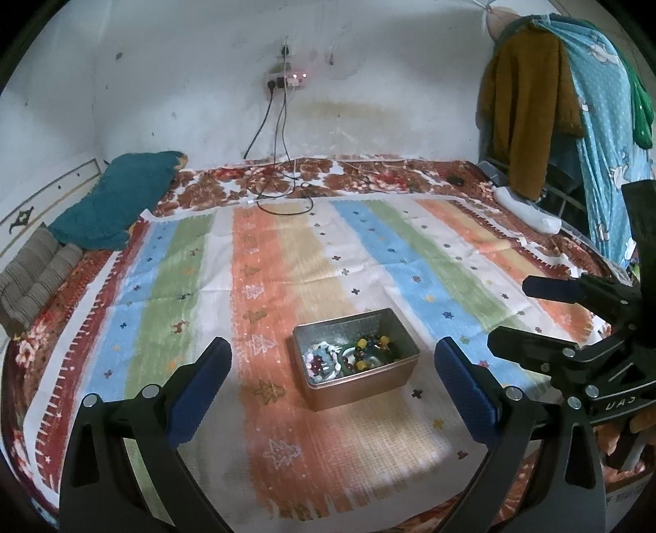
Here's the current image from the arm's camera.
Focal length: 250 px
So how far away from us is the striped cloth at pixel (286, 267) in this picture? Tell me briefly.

Approximately 52.9 centimeters.

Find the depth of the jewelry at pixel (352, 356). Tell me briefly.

Around 34.2 centimeters.

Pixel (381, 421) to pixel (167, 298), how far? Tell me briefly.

Straight line: 43.1 centimeters.

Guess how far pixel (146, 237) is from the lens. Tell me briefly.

Around 59.5 centimeters.

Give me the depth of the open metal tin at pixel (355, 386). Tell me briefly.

Looks like 26.9 centimeters.

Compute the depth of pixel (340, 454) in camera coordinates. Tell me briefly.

Somewhere near 22.9 centimeters.

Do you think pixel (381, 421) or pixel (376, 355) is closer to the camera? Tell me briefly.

Pixel (381, 421) is closer.

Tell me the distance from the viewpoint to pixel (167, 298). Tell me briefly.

Maybe 41.5 centimeters.

